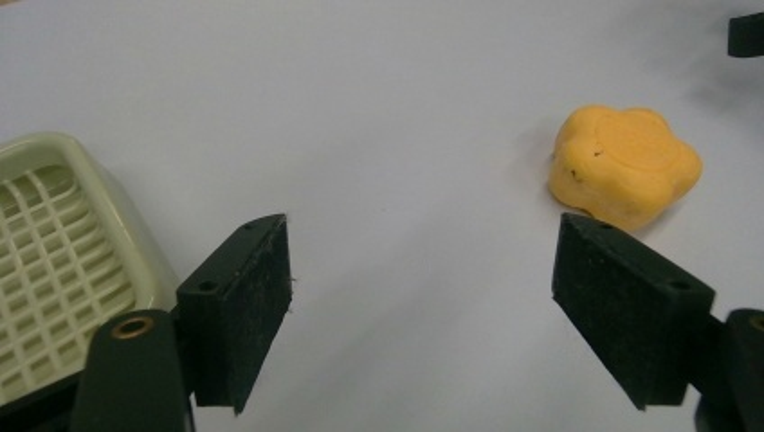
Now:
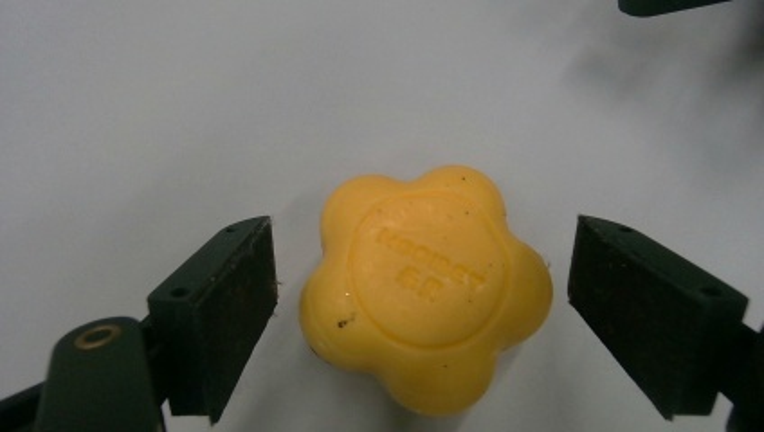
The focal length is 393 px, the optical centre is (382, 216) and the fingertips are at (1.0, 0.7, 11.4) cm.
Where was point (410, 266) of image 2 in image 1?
[629, 139]
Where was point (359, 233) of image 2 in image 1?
[599, 123]
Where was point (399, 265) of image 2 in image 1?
[623, 137]
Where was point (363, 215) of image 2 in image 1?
[600, 116]
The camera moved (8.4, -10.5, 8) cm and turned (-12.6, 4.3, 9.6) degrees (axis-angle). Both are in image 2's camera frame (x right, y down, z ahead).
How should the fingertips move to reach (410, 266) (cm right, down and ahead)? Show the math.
Same point in image 1: (629, 139)
Lens distortion: small
Without the rotation = (629, 139) rotated by (12.6, -4.3, -9.6) degrees = (584, 9)
Shift in y = 9 - 266 = -257 px
Pixels from centre = 9 - 216 = -207 px
Depth = (focal length * move down - pixels from centre * move ahead) / shift = (393 * (-10.5) - (-207) * 8) / (-257) = (-4126.5 - (-1656)) / (-257) = -2470.5 / (-257) = 9.6 cm
Right of the camera = (x - centre x) * depth / focal length = (410 - 382) * 9.6 / 393 = 0.7 cm
Down from the camera = (y - centre y) * depth / focal length = (266 - 216) * 9.6 / 393 = 1.2 cm
Offset = (right, down, depth) - fingertips = (0.7, 1.2, 9.6) - (1.0, 0.7, 11.4) = (-0.3, 0.5, -1.8) cm
Would the fingertips close on that exact spot? yes
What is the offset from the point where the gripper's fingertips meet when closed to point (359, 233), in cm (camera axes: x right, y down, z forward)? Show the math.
Same point in image 1: (599, 123)
Lens distortion: small
Without the rotation = (599, 123) rotated by (12.6, -4.3, -9.6) degrees = (553, -5)
Shift in y = -5 - 233 = -238 px
Pixels from centre = -5 - 216 = -221 px
Depth = (focal length * move down - pixels from centre * move ahead) / shift = (393 * (-10.5) - (-221) * 8) / (-238) = (-4126.5 - (-1768)) / (-238) = -2358.5 / (-238) = 9.9 cm
Right of the camera = (x - centre x) * depth / focal length = (359 - 382) * 9.9 / 393 = -0.6 cm
Down from the camera = (y - centre y) * depth / focal length = (233 - 216) * 9.9 / 393 = 0.4 cm
Offset = (right, down, depth) - fingertips = (-0.6, 0.4, 9.9) - (1.0, 0.7, 11.4) = (-1.6, -0.3, -1.5) cm
Would the fingertips close on that exact spot? yes
